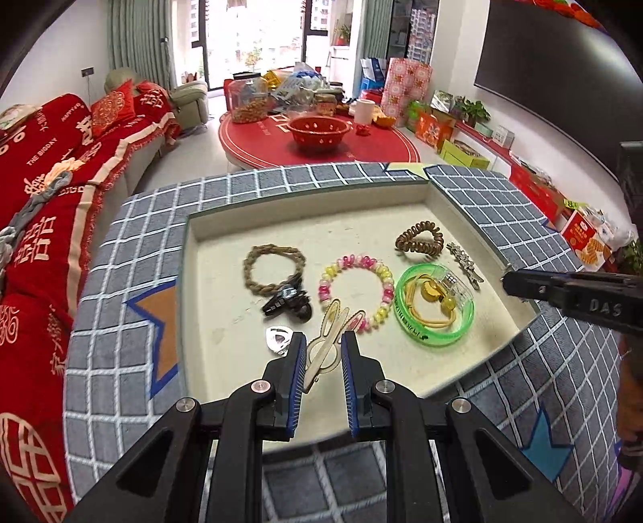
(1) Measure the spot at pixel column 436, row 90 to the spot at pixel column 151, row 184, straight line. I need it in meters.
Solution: Approximately 2.76 m.
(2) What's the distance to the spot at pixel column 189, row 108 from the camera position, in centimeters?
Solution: Approximately 156 cm.
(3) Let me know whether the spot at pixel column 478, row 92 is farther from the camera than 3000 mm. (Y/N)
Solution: N.
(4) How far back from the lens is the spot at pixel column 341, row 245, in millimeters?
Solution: Approximately 241 mm.
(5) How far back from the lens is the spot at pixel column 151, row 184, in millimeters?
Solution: Approximately 1316 mm.
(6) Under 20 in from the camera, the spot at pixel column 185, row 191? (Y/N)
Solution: Y.
